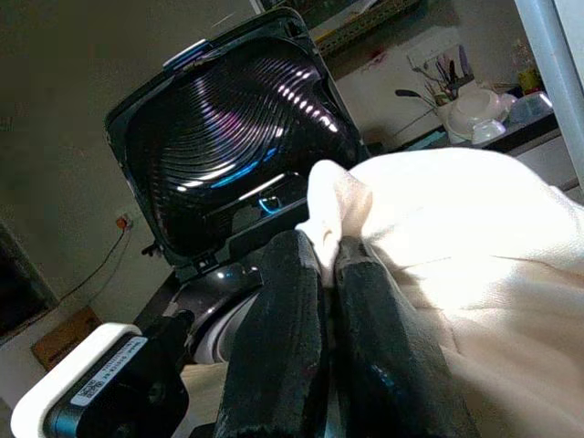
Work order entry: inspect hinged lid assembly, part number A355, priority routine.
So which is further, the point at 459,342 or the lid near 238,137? The lid near 238,137.
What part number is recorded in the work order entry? Part number A355.
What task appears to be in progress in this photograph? The gripper appears to be handling a piece of pale fabric beside a machine with its lid raised, possibly to load or unload laundry.
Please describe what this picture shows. The picture shows a dark gripper holding pale fabric in front of a machine with a raised, glossy dark lid, with a cluttered counter holding utensils and dishes in the background.
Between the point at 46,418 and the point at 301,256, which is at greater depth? The point at 46,418.
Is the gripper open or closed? The gripper appears to be closed, with the pale fabric pinched between its jaws.
